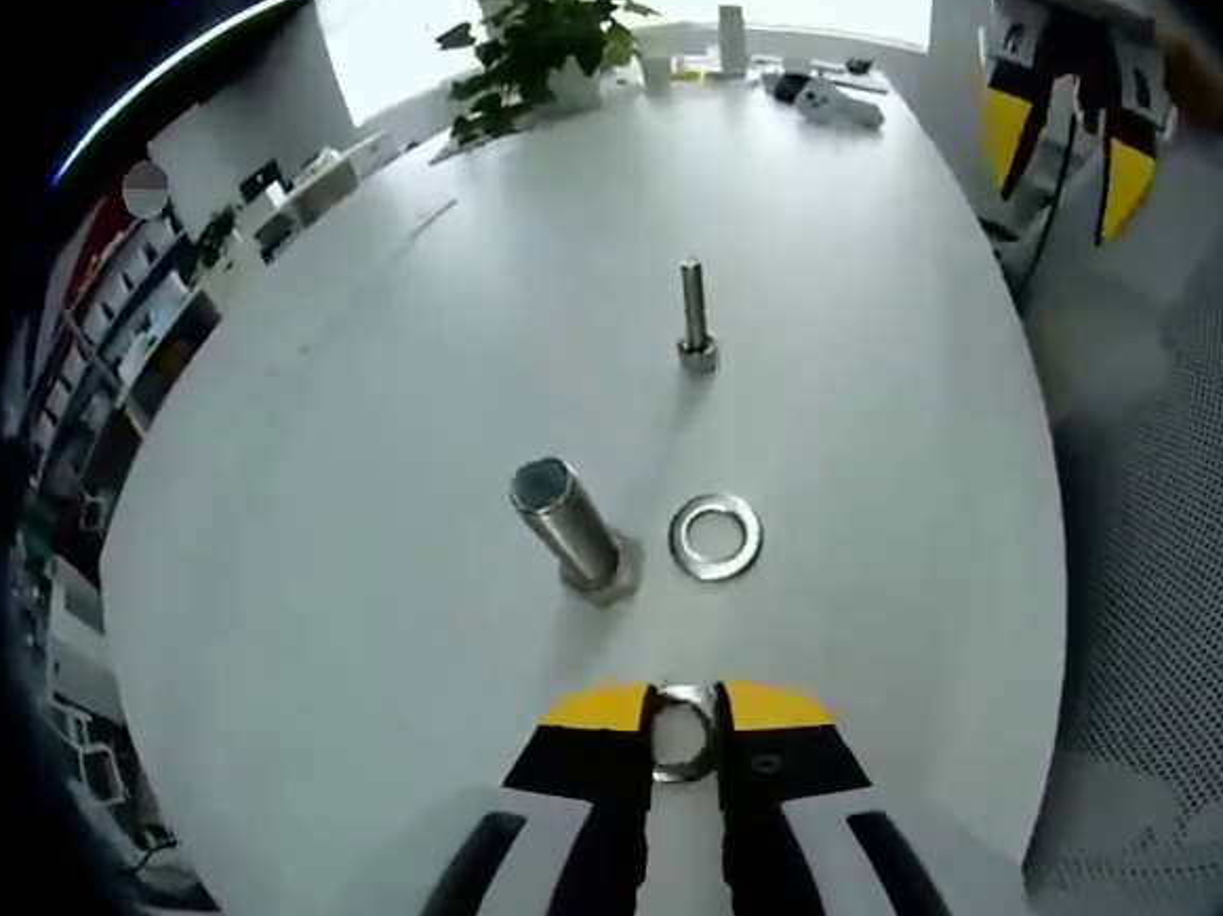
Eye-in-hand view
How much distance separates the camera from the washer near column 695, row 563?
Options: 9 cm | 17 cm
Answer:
17 cm
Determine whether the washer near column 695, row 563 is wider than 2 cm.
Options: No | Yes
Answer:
Yes
